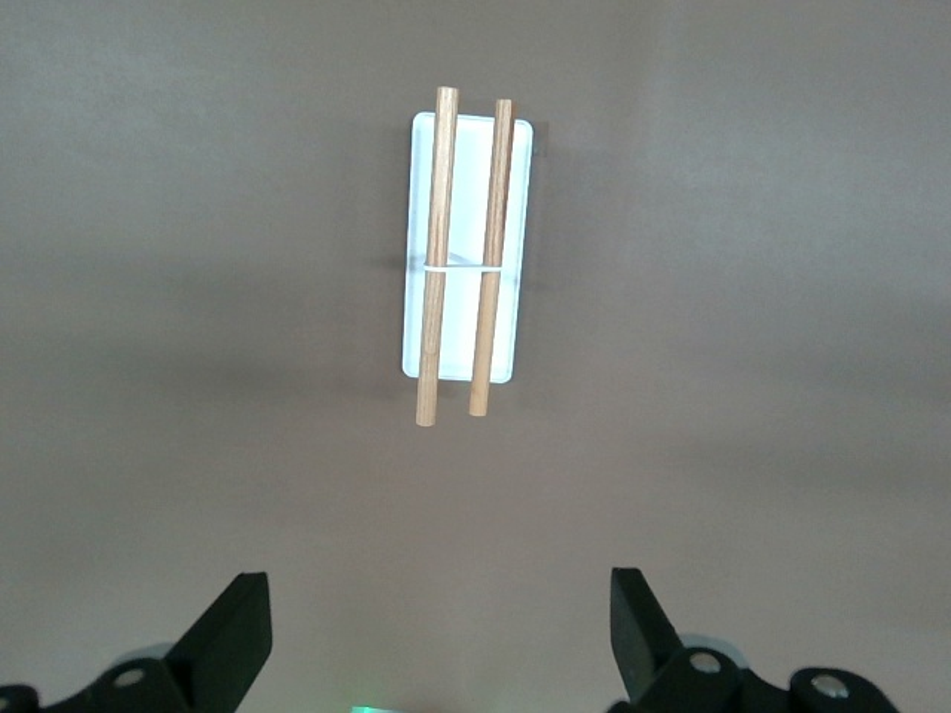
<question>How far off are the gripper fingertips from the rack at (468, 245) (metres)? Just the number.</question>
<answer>0.360</answer>
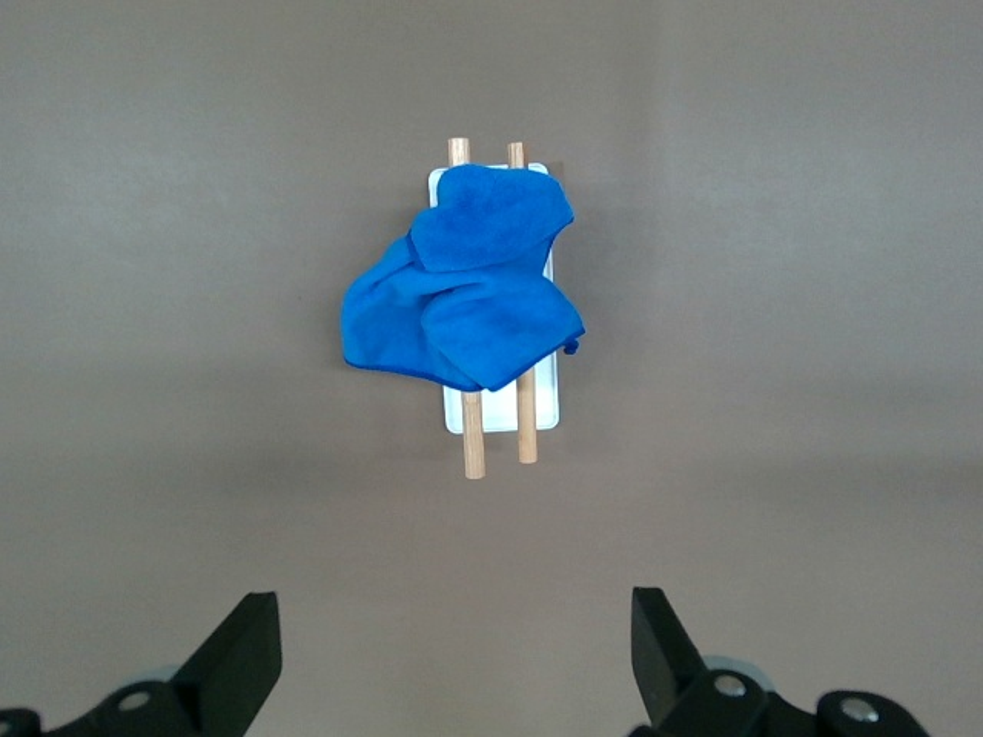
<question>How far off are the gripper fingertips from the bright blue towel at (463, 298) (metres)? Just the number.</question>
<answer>0.265</answer>
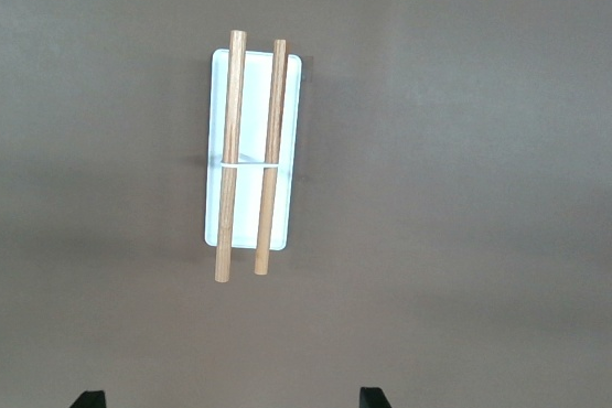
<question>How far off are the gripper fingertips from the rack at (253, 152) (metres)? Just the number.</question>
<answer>0.361</answer>
